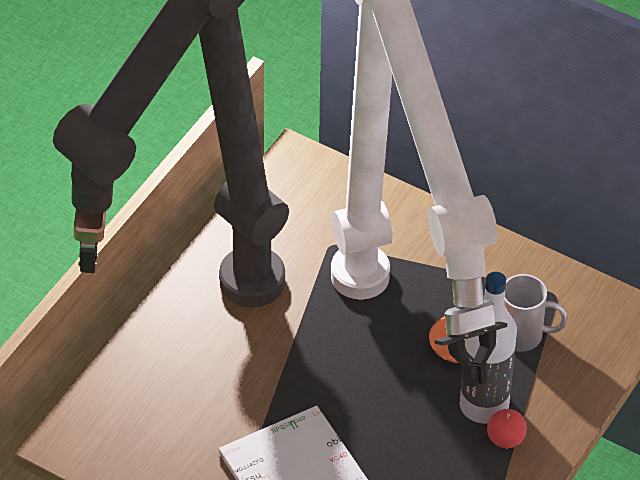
Q: What's the depth to point (x=521, y=326)? (Unit: m)
A: 4.4m or so.
Q: Need depth of the mug at (x=530, y=310) from the camera. (Unit: m)
A: 4.3m or so.
Q: Between point (x=146, y=389) and point (x=248, y=10), which is further from where the shot was taken?
A: I'd go with point (x=248, y=10).
Q: Let me know the depth of point (x=551, y=304). (Unit: m)
A: I'd estimate 4.3m.
Q: Along the viewing direction, how far away is the bottle at (x=498, y=364)? (Unit: m)
A: Depth: 4.2m.
Q: Along the viewing direction, how far away is point (x=244, y=218)? (Unit: m)
A: Looks like 4.3m.
